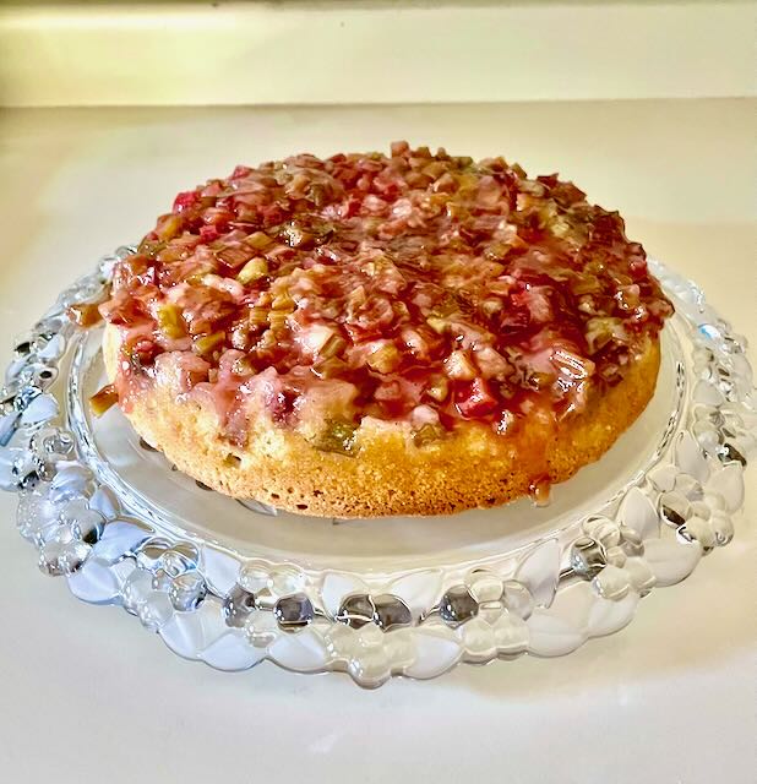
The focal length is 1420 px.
Find which of the rhubarb upside down cake at [384, 333] and point [546, 201] lies farther from the camera. Answer in JSON.

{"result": "point [546, 201]"}

Now find how far point [11, 594] is from the rhubarb upside down cake at [384, 333]. Give it in millimetres. Answer in JSON.

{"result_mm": 183}

Is it more than 1100mm from the camera to point [707, 653]? Answer in JSON.

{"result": false}

If you stretched a string from point [707, 653] straight to point [546, 201], how long would it be? Give it in millimetres. Answer in JSON.

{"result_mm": 222}

What's the range from the camera to point [368, 304]? Give it in millimetres. Answer in JSON.

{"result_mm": 572}

Tell me if point [11, 594] is beyond 1000mm from the camera. Answer in JSON.

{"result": false}

